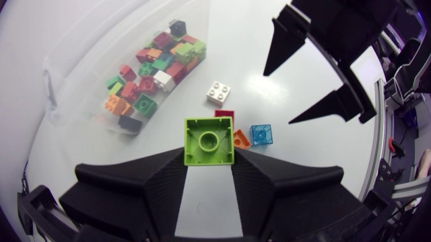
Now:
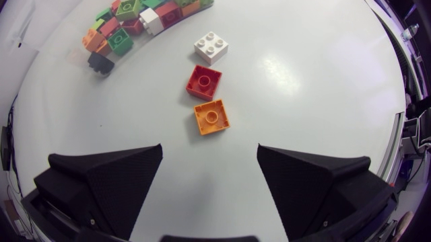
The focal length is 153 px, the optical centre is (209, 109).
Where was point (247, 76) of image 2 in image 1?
[250, 107]
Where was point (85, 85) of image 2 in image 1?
[116, 145]
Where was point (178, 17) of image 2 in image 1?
[184, 73]
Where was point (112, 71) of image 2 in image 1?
[142, 128]
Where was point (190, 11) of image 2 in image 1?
[191, 66]
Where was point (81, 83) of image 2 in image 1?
[109, 143]
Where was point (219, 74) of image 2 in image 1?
[233, 112]
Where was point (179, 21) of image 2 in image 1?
[185, 76]
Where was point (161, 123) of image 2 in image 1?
hidden
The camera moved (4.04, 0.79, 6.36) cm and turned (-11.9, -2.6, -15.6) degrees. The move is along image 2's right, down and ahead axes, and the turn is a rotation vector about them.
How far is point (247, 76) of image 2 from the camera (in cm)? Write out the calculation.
In image 1: (250, 107)
Lens distortion: small
Without the rotation = (250, 107) rotated by (11.9, 2.6, 15.6) degrees = (262, 87)
Shift in x = 262 - 247 = 15 px
Pixels from centre = 262 - 209 = 53 px
Depth = (focal length * move right - pixels from centre * move ahead) / shift = (153 * 4.04 - 53 * 6.36) / 15 = (618.12 - 337.08) / 15 = 281.04 / 15 = 18.7 cm
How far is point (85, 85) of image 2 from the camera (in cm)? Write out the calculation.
In image 1: (116, 145)
Lens distortion: too large to triangulate
Depth ≈ 19.6 cm
